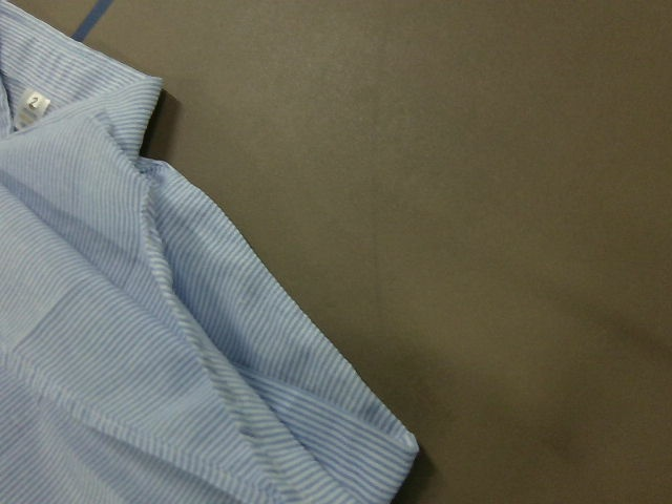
The spot at (560, 191) — depth? Roughly is fine. Tell me briefly.
Around 0.17 m.
So how far away from us is the spot at (282, 82) in this picture? Roughly is fine. Tell me briefly.
I'd say 0.22 m.
Are the camera and the spot at (228, 204) separated by more than 0.5 m? Yes or no?
no
Give me the range from the camera to the spot at (235, 190). Roughly is fine. Tell me briefly.
Maybe 0.22 m.
